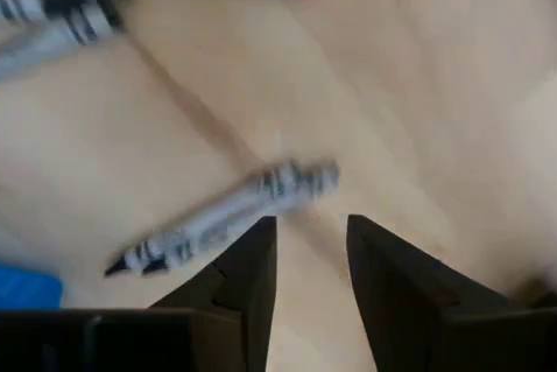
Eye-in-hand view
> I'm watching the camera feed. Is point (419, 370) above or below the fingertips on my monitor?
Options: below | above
below
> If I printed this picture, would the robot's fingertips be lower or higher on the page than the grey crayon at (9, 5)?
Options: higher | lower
lower
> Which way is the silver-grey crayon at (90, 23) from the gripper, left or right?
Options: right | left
left
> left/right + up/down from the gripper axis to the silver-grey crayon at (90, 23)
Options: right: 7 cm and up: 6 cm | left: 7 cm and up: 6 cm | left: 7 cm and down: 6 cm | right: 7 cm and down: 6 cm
left: 7 cm and up: 6 cm
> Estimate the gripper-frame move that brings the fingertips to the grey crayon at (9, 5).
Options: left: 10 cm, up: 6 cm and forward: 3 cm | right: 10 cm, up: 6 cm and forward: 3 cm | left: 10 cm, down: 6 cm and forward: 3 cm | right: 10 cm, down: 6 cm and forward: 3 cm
left: 10 cm, up: 6 cm and forward: 3 cm
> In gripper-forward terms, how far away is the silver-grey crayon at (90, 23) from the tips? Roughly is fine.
3 cm
